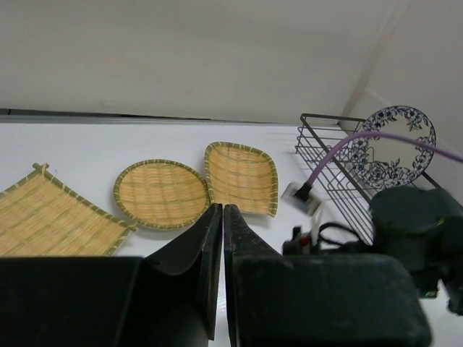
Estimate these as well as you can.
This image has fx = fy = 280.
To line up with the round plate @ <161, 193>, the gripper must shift left.
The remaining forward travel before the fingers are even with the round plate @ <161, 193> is 23.4 centimeters.
